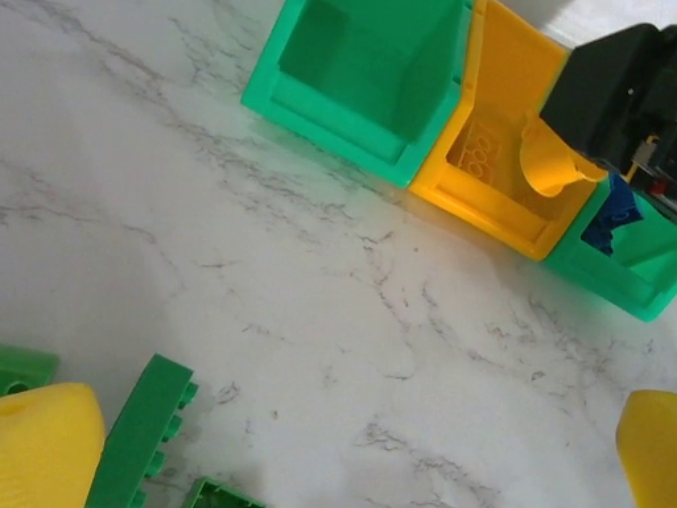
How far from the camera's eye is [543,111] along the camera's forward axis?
0.821 ft

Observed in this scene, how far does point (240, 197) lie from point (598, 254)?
0.853 feet

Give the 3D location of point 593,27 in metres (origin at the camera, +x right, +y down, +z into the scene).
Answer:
(0.301, -0.268, 0.596)

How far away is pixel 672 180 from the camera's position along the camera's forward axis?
7.92 inches

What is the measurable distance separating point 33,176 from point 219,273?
0.346 feet

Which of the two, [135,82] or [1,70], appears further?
[135,82]

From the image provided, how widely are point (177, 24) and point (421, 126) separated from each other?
178mm

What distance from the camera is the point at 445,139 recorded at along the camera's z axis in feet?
1.102

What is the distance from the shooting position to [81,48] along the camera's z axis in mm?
309

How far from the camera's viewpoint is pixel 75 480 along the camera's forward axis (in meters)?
0.090

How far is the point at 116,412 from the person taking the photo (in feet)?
0.785

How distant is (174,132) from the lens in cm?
31.5

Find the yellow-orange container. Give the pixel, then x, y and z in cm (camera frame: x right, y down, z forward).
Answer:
(520,65), at (15.3, -15.8, 42.6)

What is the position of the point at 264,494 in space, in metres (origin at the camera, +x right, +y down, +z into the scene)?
(-0.036, 0.118, 0.253)

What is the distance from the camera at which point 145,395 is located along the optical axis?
219 millimetres

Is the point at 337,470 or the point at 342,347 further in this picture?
the point at 342,347

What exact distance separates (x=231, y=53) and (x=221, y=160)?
3.59 inches

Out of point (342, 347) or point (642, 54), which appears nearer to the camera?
point (642, 54)
